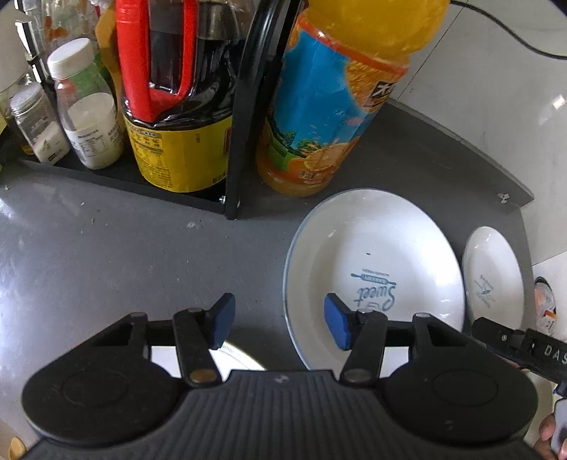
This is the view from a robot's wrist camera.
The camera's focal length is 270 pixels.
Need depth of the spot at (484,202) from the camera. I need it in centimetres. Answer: Around 37.3 centimetres.
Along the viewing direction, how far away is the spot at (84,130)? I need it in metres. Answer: I'd say 0.171 metres.
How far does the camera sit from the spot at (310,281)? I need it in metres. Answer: The depth is 0.228 metres.
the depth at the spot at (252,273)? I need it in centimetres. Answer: Looks like 23.3 centimetres.
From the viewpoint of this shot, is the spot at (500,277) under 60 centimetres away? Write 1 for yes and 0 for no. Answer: 1
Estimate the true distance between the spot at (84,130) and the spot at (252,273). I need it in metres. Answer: They're about 0.207 metres apart.
